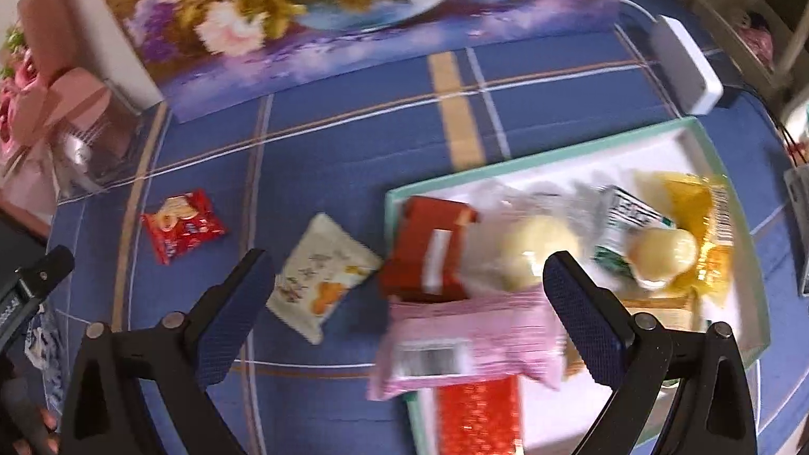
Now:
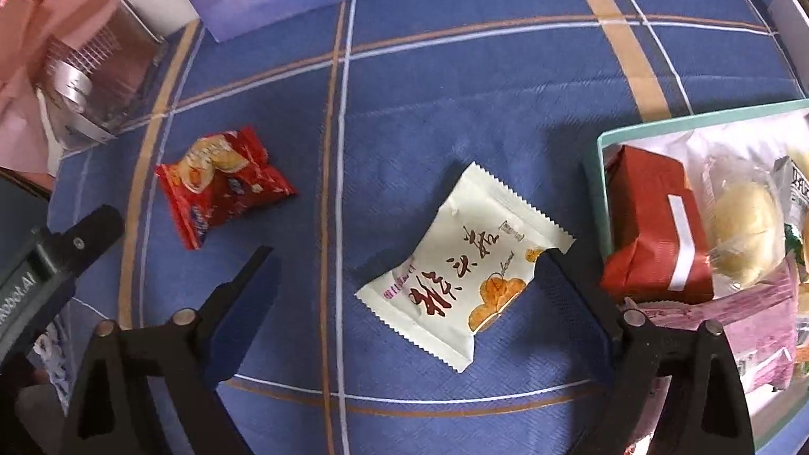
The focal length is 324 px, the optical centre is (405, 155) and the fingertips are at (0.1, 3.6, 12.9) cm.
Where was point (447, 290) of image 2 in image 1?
[299, 288]
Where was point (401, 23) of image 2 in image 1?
[298, 114]
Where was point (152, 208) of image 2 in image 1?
[138, 243]
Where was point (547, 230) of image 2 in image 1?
[365, 254]
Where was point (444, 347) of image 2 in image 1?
[302, 325]
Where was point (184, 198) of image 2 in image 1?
[159, 236]
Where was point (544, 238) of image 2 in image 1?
[362, 259]
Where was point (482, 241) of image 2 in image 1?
[321, 260]
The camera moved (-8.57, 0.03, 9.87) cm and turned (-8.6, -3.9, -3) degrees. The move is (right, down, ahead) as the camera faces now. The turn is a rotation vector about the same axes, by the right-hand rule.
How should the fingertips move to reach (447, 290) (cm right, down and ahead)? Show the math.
In image 1: (299, 288)
Lens distortion: too large to triangulate
Depth by eye: about 13.5 cm
Right of the camera: about 1.9 cm
Down from the camera: about 6.0 cm
From the fingertips = (right, down, depth) - fingertips = (1.9, 6.0, 13.5) - (0.1, 3.6, 12.9) = (1.8, 2.4, 0.6) cm
Would closing now pinch that exact spot? no
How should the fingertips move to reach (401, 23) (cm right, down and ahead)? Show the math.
In image 1: (298, 114)
Lens distortion: too large to triangulate
Depth by eye: about 22.9 cm
Right of the camera: about -0.3 cm
Down from the camera: about -9.9 cm
From the fingertips = (right, down, depth) - fingertips = (-0.3, -9.9, 22.9) - (0.1, 3.6, 12.9) = (-0.4, -13.5, 10.0) cm
Would closing now pinch that exact spot? no
